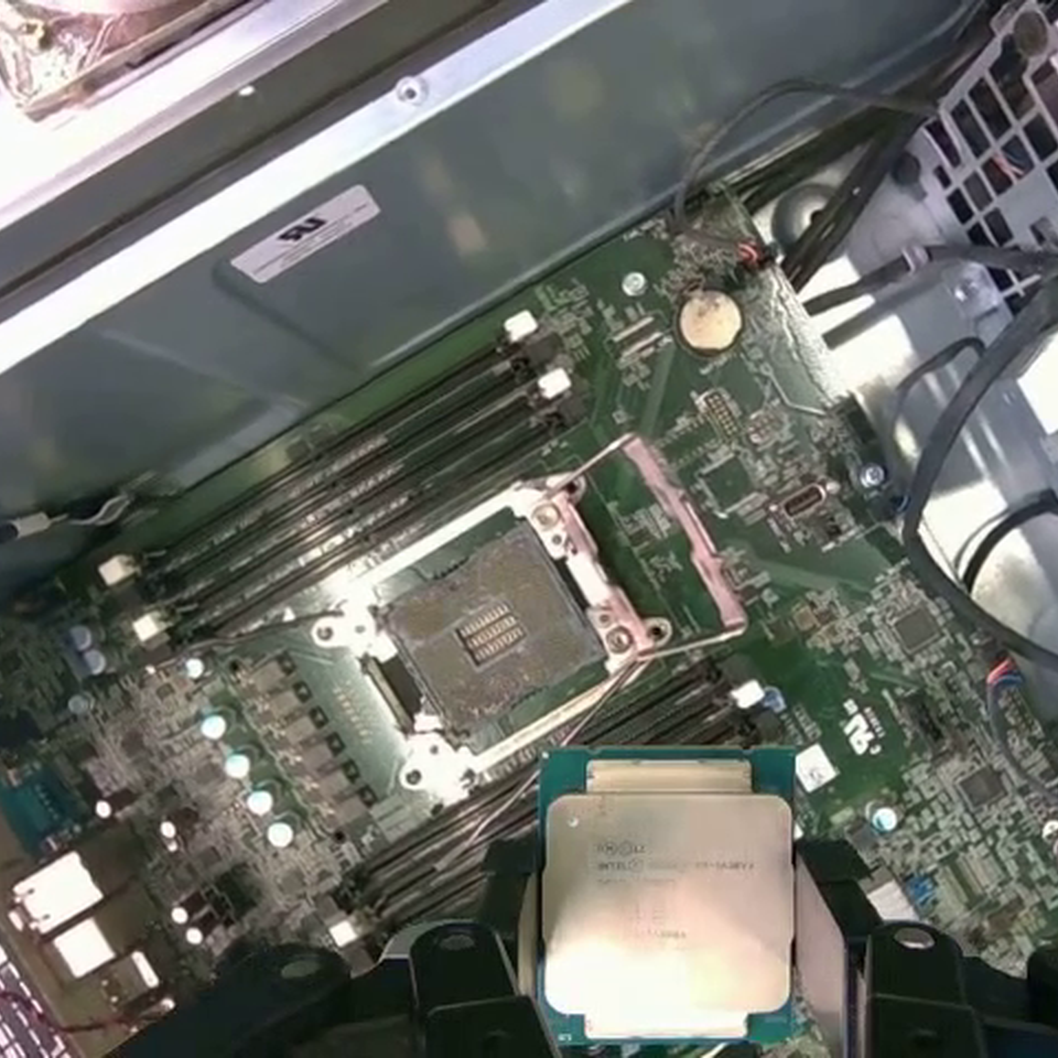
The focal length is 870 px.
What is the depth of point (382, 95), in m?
0.14
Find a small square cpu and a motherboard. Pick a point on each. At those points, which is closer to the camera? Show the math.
Small square cpu: pixel (671, 865), depth ≈ 14.6 cm
Motherboard: pixel (598, 523), depth ≈ 29.2 cm
Comparison: 14.6 < 29.2
Answer: small square cpu
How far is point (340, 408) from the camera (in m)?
0.29
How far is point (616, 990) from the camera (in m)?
0.15
